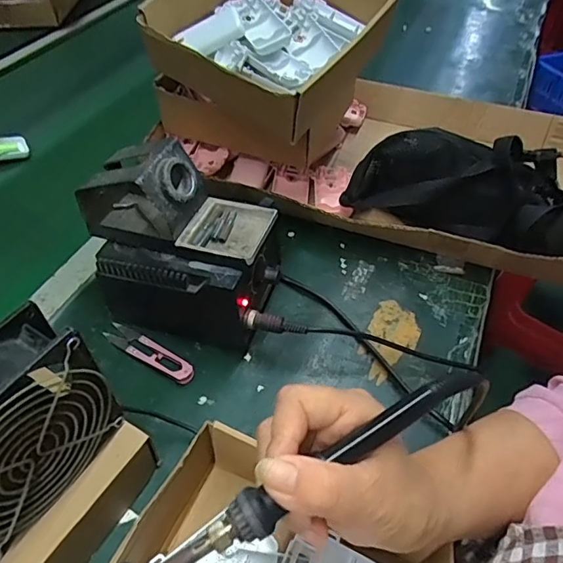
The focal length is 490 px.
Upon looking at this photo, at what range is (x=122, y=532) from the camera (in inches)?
14.49

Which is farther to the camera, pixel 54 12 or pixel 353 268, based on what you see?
pixel 54 12

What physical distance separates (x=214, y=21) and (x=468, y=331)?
0.43 m

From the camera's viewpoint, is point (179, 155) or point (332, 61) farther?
point (332, 61)

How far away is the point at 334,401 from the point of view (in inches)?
9.90

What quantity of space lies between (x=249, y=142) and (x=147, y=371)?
0.30 metres

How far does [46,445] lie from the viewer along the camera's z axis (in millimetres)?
297

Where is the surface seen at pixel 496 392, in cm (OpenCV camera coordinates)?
(53.6, 27.8, 123.2)

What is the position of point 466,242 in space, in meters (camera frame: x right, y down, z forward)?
(0.196, -0.041, 0.524)

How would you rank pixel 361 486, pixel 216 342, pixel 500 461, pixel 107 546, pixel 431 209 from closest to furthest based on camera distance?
pixel 361 486 < pixel 500 461 < pixel 107 546 < pixel 216 342 < pixel 431 209

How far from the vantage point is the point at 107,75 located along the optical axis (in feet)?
3.36

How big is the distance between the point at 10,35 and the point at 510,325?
4.275 ft

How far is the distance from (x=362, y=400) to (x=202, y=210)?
0.26 m

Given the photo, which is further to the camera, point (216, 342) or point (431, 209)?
point (431, 209)

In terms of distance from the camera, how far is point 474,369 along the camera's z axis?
463 mm

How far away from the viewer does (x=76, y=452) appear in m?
0.33

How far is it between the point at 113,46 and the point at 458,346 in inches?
35.79

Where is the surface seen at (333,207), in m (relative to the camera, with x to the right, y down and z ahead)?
(0.062, -0.090, 0.598)

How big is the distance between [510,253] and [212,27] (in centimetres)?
40.2

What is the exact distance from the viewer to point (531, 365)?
1.24 metres

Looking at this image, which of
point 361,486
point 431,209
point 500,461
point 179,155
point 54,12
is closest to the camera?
point 361,486

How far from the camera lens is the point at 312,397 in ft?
0.81

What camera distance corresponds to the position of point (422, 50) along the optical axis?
1.00 m
